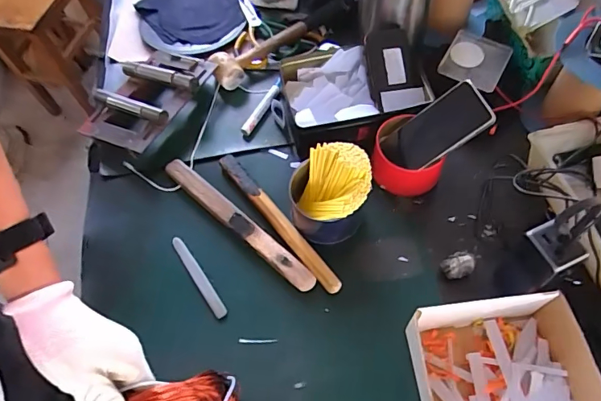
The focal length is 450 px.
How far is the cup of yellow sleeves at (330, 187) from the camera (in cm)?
59.4
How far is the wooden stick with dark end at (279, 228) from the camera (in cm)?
61.8
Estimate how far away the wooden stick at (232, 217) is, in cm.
61.5
